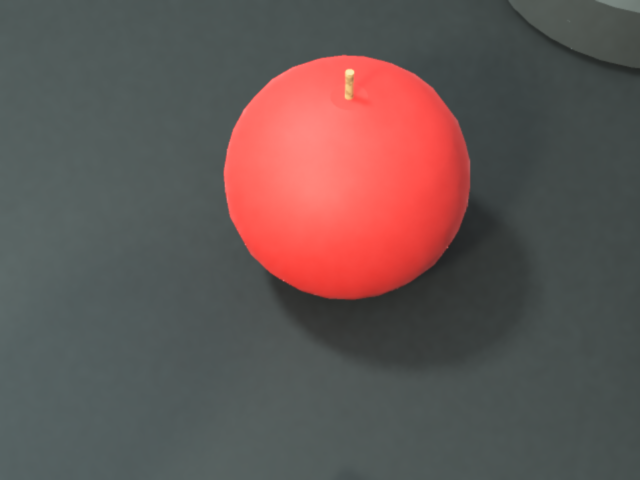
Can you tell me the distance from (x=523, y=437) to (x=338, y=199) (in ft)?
0.313

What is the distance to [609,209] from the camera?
1.480 ft

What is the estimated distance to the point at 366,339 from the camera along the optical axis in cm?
41.6

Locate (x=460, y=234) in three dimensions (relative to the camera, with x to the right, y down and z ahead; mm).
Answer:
(49, -2, 444)

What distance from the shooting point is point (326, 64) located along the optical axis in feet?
1.303

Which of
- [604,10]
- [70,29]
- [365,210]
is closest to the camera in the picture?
[365,210]

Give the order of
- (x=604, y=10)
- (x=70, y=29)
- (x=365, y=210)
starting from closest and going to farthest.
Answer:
1. (x=365, y=210)
2. (x=604, y=10)
3. (x=70, y=29)

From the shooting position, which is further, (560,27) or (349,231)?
(560,27)

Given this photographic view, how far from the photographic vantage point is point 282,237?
38.4 centimetres

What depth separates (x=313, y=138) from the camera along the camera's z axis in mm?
376

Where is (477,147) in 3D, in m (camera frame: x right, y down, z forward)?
(0.059, -0.034, 0.470)

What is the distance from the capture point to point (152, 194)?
1.495ft

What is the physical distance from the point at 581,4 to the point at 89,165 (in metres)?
0.195

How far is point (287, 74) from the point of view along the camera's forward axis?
0.399m

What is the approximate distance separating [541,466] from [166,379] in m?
0.121

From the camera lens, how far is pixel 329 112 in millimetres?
380

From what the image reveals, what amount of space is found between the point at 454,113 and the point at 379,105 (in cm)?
10.5

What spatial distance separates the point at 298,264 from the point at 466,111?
126mm

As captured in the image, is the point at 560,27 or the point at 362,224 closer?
the point at 362,224

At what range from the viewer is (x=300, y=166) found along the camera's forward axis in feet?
1.232

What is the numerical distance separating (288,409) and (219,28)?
7.13 inches

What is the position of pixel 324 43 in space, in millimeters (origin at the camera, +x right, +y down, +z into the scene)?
(2, -79, 506)
